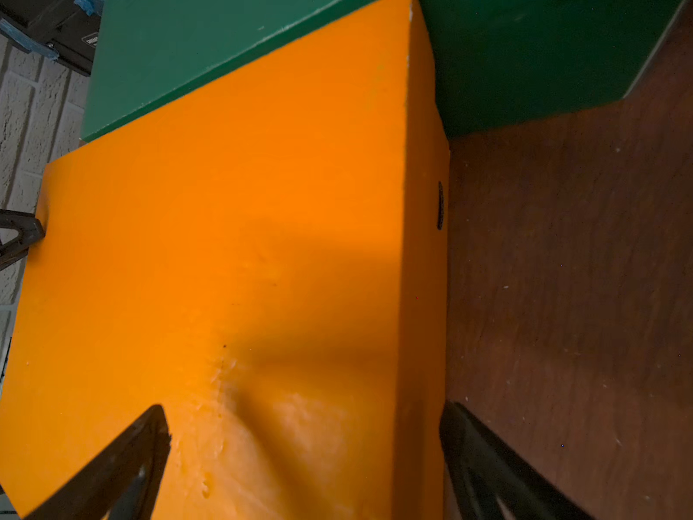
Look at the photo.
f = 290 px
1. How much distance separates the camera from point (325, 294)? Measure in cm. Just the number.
9.6
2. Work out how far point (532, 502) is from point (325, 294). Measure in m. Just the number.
0.067
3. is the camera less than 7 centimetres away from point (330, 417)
No
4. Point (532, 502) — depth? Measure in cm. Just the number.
6.9
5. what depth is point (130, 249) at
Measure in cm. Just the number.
14.5
